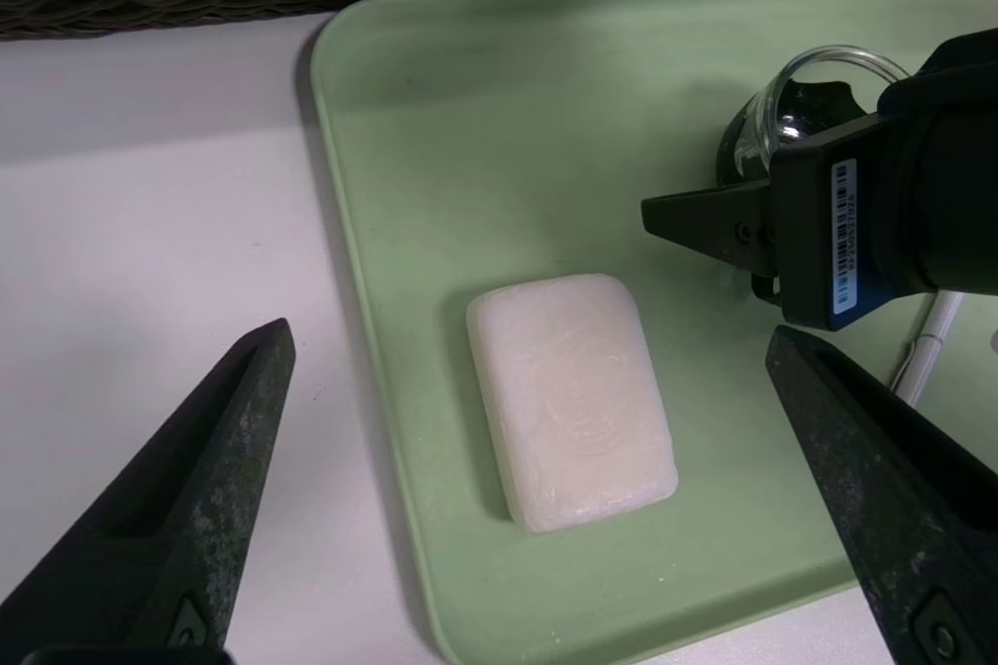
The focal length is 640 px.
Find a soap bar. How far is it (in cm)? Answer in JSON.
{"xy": [579, 427], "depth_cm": 21.9}
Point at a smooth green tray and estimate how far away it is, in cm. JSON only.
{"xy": [530, 112], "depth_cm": 27.0}
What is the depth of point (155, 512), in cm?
8.0
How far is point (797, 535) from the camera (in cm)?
25.6
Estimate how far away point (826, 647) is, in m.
0.251
